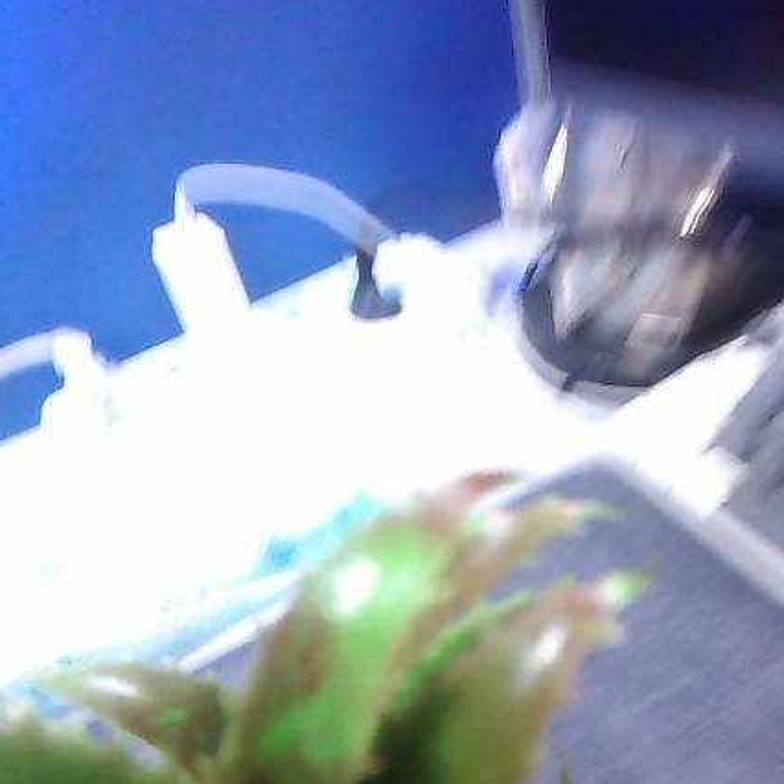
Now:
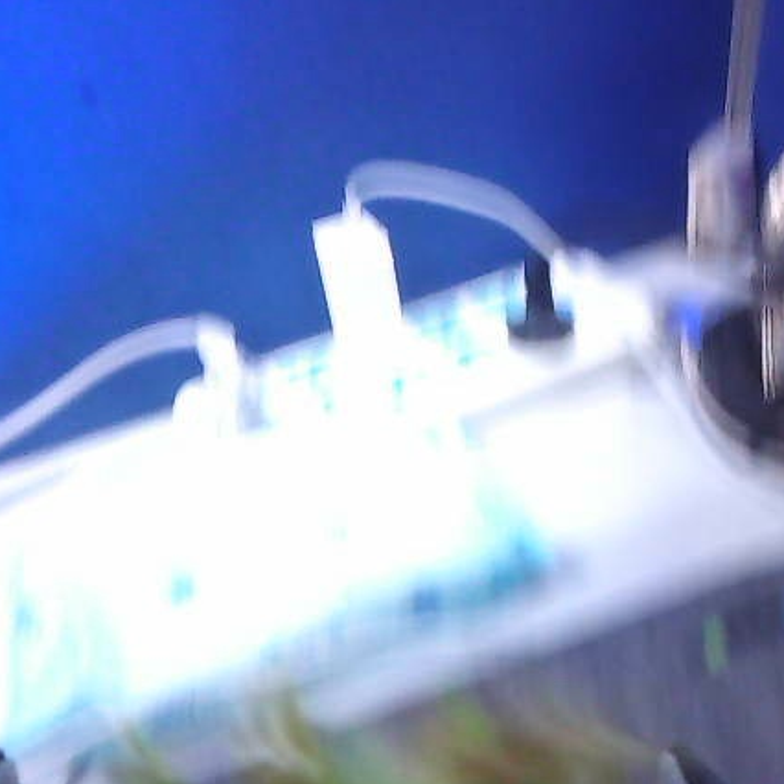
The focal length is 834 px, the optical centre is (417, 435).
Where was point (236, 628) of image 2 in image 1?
[106, 593]
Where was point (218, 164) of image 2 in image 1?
[51, 185]
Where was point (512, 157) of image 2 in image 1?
[334, 154]
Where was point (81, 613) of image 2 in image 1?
out of view
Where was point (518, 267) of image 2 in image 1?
[349, 258]
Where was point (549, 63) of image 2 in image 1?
[354, 66]
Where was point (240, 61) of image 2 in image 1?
[59, 87]
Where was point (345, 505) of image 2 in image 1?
[200, 476]
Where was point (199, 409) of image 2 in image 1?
[64, 416]
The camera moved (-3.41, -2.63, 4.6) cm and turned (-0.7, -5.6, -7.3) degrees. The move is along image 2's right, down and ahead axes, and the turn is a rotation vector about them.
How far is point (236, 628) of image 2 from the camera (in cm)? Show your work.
In image 1: (106, 593)
Lens distortion: small
Without the rotation = (106, 593) rotated by (0.7, 5.6, 7.3) degrees = (180, 543)
Shift in y = 543 - 628 = -85 px
Pixels from centre = 543 - 435 = 108 px
Depth = (focal length * move down - pixels from centre * move ahead) / shift = (834 * (-2.63) - 108 * 4.6) / (-85) = (-2193.42 - 496.8) / (-85) = -2690.22 / (-85) = 31.6 cm
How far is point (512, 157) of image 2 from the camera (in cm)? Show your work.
In image 1: (334, 154)
Lens distortion: small
Without the rotation = (334, 154) rotated by (0.7, 5.6, 7.3) degrees = (452, 140)
Shift in x = 452 - 512 = -60 px
Pixels from centre = 452 - 417 = 35 px
Depth = (focal length * move right - pixels from centre * move ahead) / shift = (834 * (-3.41) - 35 * 4.6) / (-60) = (-2843.94 - 161) / (-60) = -3004.94 / (-60) = 50.1 cm
